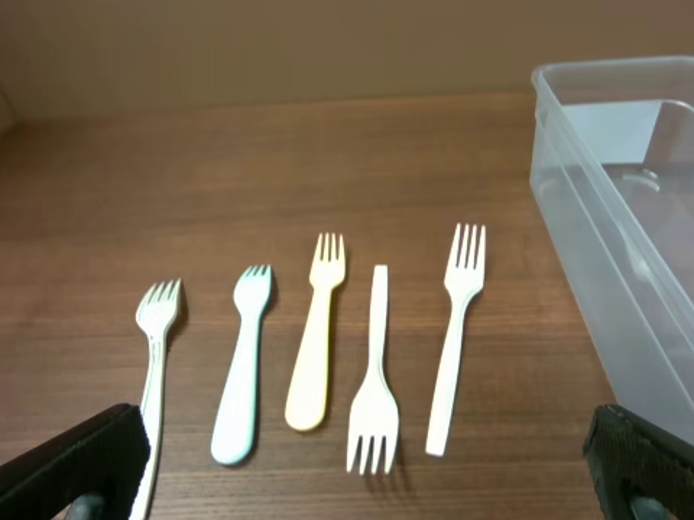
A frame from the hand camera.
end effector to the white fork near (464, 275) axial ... 22.8 centimetres
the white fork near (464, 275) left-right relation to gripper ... Right
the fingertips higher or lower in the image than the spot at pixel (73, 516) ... Higher
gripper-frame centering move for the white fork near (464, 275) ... Right by 6.8 centimetres and down by 8.5 centimetres
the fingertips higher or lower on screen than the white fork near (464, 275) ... Lower
